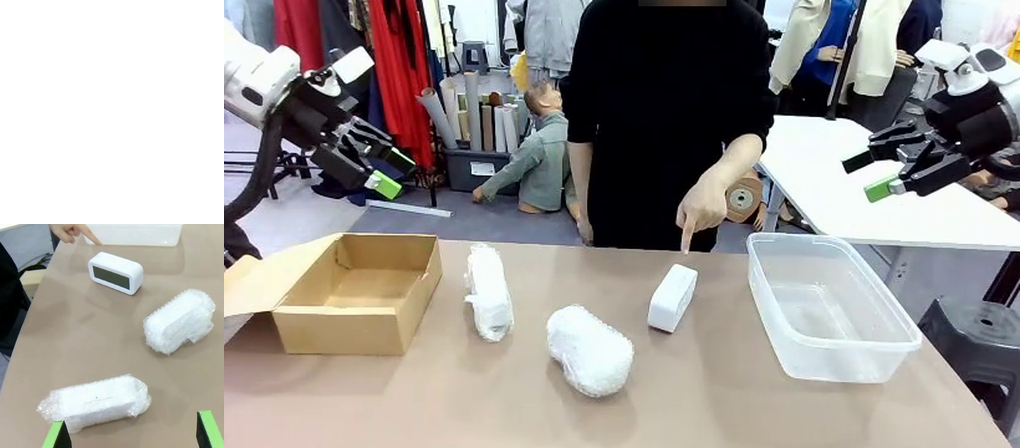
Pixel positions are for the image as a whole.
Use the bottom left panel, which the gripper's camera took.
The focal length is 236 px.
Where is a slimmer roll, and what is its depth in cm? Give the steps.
Location: (94, 403)
Edge pixels: (43, 416), (147, 391)
Size in the image = √((147 - 43)² + (416 - 391)²) = 107 px
True size ≈ 17.3 cm
Depth = focal length × true size / size in the image = 236 × 17.3 / 107 = 38.2 cm
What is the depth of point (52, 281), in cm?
62.4
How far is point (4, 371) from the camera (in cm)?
158.7
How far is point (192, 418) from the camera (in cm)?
42.8
